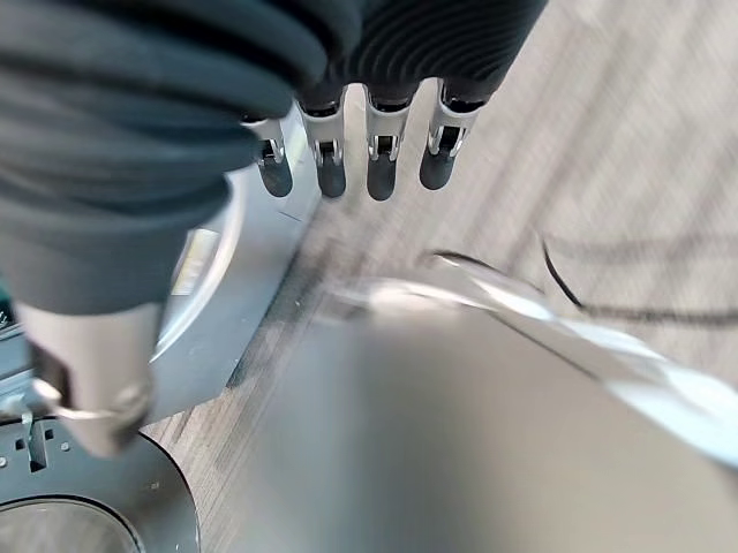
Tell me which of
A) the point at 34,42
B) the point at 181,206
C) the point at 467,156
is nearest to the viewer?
the point at 34,42

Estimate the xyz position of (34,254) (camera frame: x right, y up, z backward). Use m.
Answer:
(-0.054, 0.007, -0.062)

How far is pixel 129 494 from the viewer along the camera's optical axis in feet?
1.273

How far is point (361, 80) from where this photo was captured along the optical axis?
73 mm

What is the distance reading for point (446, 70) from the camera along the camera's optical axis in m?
0.076

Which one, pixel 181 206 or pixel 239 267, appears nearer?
pixel 181 206

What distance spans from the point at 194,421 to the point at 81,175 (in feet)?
2.522

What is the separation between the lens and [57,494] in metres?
0.335

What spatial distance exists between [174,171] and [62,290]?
0.034 m

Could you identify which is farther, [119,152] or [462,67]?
[462,67]

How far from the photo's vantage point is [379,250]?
60.5cm

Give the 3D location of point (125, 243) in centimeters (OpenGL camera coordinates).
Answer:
(-4.0, 0.9, -6.5)

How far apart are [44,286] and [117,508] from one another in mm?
422

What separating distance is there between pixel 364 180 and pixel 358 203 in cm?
3.9

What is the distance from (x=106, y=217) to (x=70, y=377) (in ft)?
0.207

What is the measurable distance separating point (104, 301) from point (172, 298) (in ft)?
1.279

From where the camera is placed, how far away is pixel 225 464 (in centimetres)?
69.7

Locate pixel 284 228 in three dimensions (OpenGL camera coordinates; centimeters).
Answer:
(-10.2, 9.9, -55.6)

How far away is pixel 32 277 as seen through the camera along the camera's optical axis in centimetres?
6.6

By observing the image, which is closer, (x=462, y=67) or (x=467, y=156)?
(x=462, y=67)

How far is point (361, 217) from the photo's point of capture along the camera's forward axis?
24.24 inches

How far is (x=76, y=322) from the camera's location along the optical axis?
7.5cm

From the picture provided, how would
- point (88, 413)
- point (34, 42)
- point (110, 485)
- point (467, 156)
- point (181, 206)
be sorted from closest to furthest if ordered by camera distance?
1. point (34, 42)
2. point (181, 206)
3. point (88, 413)
4. point (110, 485)
5. point (467, 156)
